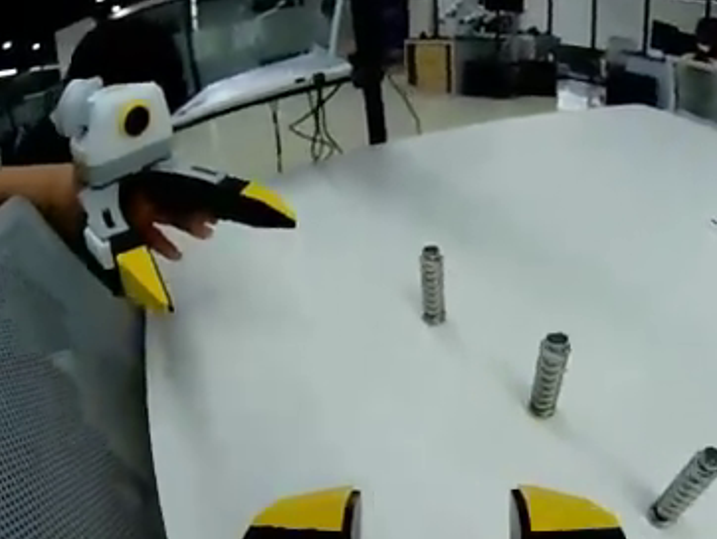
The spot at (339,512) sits 8.8 cm from the camera.
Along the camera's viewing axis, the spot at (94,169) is 23.1 cm out.
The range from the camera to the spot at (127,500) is 22.6 cm.
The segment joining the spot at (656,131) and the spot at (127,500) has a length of 104.0 cm.
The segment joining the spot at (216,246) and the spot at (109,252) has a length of 26.6 cm.
